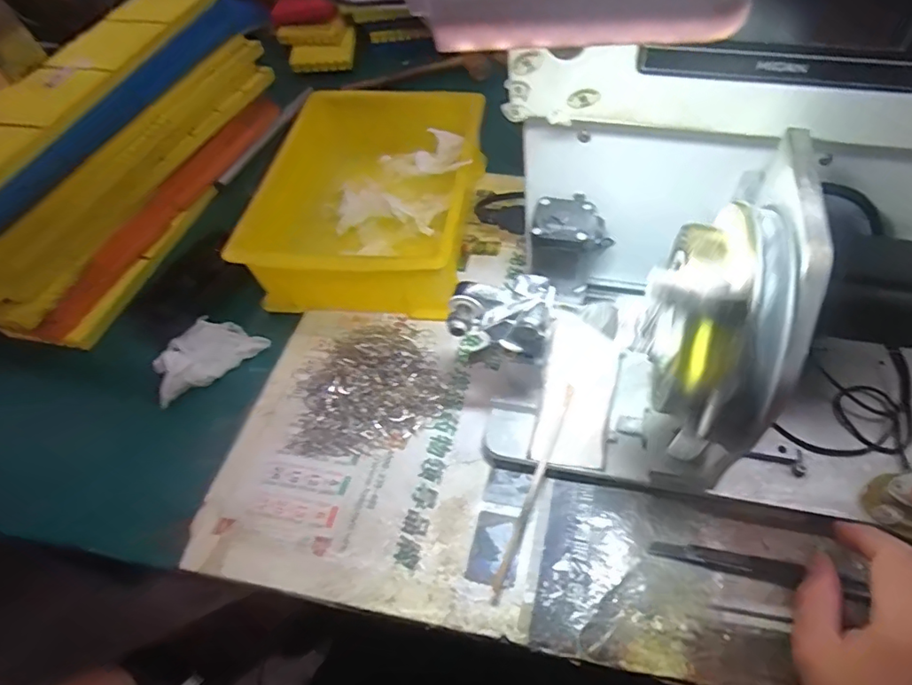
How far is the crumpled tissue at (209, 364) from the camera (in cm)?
44.9
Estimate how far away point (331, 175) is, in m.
0.468
